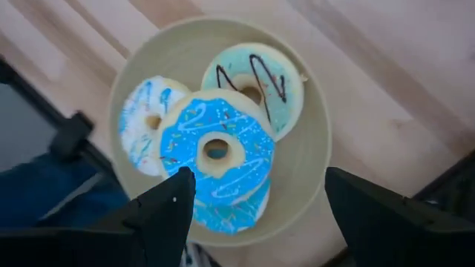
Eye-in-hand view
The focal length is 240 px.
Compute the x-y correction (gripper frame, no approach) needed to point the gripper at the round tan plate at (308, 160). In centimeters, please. The gripper should go 4.9 cm to the right and 3.6 cm down.
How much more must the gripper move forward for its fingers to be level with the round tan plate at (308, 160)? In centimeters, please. 8.8 cm in the pointing direction.
